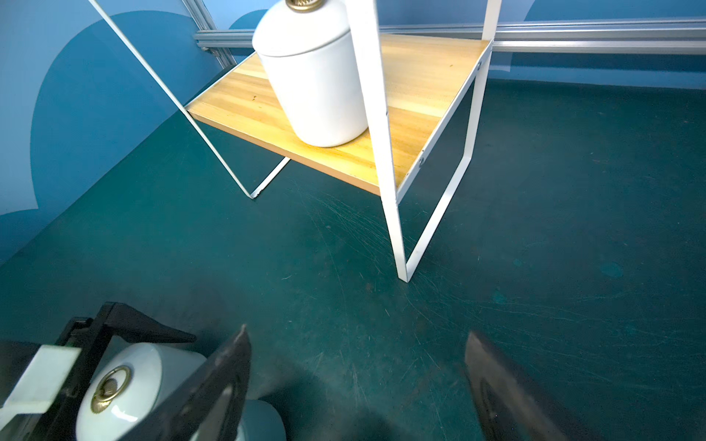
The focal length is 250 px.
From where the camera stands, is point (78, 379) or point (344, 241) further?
point (344, 241)

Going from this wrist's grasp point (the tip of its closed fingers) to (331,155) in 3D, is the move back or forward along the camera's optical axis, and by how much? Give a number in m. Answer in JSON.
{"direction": "forward", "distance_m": 0.110}

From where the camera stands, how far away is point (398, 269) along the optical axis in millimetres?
275

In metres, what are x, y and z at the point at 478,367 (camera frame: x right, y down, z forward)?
(0.042, 0.048, 0.081)

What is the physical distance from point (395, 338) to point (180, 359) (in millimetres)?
218

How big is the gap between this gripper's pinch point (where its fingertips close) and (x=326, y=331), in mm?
209

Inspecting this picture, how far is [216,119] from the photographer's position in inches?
10.84

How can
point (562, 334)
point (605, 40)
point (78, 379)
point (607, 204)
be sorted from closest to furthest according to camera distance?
point (78, 379) → point (562, 334) → point (607, 204) → point (605, 40)

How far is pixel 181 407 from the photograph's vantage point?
0.07 m

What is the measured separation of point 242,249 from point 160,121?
0.53m

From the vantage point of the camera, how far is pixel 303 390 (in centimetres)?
26.0

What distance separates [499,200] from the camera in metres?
0.33

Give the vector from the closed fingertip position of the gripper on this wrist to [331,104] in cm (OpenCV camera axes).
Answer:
(-1.5, -12.1, 8.1)

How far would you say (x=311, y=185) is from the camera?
1.381 feet

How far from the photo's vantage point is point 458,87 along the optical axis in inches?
8.63

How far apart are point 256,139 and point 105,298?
14.44 inches

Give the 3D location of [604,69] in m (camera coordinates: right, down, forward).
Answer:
(0.407, -0.212, 0.396)

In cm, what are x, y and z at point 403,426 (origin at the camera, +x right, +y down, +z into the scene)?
(4.8, 18.5, 22.8)

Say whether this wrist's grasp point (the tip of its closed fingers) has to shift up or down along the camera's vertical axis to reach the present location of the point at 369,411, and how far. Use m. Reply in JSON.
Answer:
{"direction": "down", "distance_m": 0.129}

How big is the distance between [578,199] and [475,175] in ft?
0.40

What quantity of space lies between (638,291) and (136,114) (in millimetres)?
948

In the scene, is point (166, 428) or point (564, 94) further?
point (564, 94)

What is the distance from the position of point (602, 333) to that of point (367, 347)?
8.87 inches

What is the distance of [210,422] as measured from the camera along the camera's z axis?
81mm

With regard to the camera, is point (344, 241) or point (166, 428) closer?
point (166, 428)

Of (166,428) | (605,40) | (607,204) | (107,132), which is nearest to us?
(166,428)

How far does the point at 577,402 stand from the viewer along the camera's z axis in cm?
21.2
